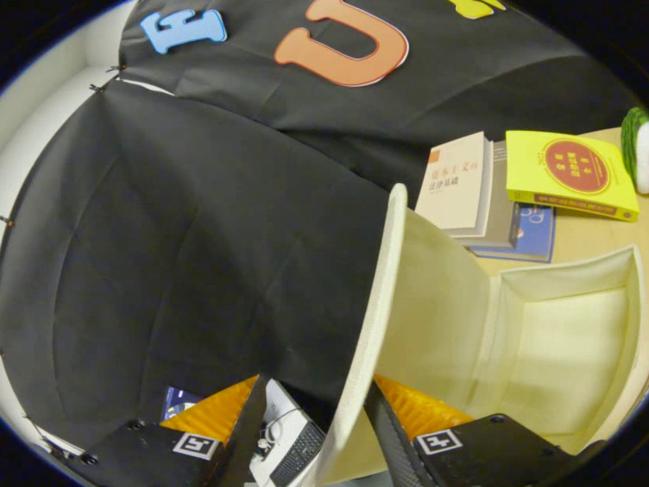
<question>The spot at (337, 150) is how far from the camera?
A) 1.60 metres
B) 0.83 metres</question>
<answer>B) 0.83 metres</answer>
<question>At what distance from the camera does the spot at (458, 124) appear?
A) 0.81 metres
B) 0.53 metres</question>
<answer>B) 0.53 metres</answer>
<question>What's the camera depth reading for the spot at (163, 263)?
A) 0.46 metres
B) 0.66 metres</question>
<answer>B) 0.66 metres</answer>
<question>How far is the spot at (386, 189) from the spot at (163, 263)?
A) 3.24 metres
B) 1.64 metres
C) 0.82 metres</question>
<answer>C) 0.82 metres</answer>
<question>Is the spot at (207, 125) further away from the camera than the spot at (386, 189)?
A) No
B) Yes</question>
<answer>A) No</answer>
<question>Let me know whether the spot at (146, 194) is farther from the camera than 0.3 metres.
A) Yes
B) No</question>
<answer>A) Yes</answer>
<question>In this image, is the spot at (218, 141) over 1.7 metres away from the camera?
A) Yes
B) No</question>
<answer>B) No</answer>
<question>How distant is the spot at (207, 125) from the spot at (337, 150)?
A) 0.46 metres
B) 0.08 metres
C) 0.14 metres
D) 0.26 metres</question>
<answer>A) 0.46 metres</answer>
